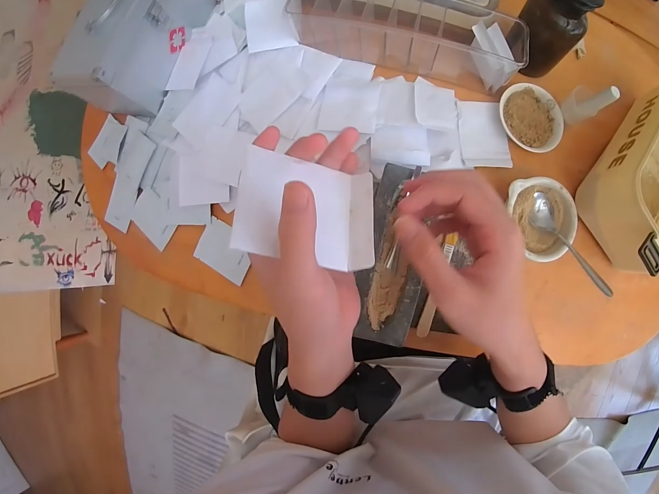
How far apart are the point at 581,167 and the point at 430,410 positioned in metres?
0.380

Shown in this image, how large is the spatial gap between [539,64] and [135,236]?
2.008 ft

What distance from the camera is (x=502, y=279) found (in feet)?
0.576

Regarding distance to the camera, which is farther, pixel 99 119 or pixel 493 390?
pixel 99 119

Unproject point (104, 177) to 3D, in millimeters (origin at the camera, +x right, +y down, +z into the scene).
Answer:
(-367, -102, 434)

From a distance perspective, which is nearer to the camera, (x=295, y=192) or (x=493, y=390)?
(x=295, y=192)

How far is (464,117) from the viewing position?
1.182 ft

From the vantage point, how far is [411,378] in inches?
15.16

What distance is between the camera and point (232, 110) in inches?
14.98

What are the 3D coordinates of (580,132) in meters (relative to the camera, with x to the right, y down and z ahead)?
(0.348, -0.155, 0.343)

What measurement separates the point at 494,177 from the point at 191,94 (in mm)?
408

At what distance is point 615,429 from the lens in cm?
79.2

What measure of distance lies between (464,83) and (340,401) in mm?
394

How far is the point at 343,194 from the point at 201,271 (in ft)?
0.893

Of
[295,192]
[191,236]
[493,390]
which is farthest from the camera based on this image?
[191,236]

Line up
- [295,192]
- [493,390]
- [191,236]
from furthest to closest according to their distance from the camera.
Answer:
[191,236] → [493,390] → [295,192]

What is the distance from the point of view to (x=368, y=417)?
0.930 ft

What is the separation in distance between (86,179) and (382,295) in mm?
511

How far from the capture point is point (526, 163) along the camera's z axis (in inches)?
13.73

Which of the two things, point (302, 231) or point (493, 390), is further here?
point (493, 390)

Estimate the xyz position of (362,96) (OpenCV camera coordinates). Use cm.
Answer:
(3.6, -17.5, 35.6)

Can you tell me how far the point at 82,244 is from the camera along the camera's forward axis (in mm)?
959

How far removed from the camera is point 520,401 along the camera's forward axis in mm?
217
